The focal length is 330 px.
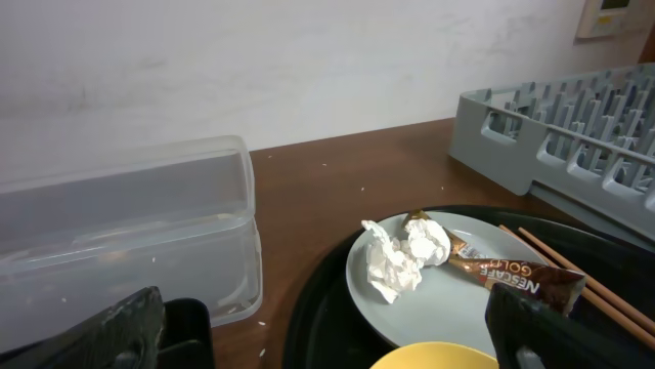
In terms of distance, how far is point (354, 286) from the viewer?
302 millimetres

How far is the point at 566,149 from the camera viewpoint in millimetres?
414

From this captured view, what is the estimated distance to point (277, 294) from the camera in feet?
1.070

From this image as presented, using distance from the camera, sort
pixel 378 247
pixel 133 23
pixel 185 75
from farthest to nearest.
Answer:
pixel 185 75 > pixel 133 23 > pixel 378 247

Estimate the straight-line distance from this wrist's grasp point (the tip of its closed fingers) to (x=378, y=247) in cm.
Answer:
20.4

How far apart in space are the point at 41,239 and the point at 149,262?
26.0 centimetres

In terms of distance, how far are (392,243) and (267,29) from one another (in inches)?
16.79

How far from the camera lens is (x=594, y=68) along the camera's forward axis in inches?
32.51

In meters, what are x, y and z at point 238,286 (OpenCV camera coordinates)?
(-0.079, 0.089, 0.293)

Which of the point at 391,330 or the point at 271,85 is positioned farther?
the point at 271,85

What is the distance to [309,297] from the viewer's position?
298 millimetres

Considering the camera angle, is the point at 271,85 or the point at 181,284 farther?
the point at 271,85

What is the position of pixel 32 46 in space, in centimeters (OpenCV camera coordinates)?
(-41.4, -19.4, 46.0)

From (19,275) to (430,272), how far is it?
331mm

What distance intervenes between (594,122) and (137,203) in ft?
2.492

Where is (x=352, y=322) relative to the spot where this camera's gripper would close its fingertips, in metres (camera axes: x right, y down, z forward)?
(0.022, 0.085, 0.193)

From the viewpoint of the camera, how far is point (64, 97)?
0.499m

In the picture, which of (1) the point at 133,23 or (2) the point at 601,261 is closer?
(2) the point at 601,261

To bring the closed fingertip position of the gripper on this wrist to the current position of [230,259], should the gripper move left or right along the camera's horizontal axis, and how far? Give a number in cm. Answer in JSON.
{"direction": "left", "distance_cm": 7.9}

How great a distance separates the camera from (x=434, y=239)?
12.23 inches

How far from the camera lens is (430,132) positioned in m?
0.682

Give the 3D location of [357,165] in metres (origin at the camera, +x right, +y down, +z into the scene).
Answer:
(0.049, -0.034, 0.564)

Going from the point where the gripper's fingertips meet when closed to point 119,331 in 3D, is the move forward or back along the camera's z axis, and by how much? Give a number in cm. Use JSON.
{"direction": "back", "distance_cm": 2.0}

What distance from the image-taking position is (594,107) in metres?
0.588

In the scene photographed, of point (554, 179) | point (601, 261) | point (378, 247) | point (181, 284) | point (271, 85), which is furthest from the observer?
point (271, 85)

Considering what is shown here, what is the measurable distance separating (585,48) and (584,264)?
2.331 ft

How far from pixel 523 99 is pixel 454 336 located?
1.502 feet
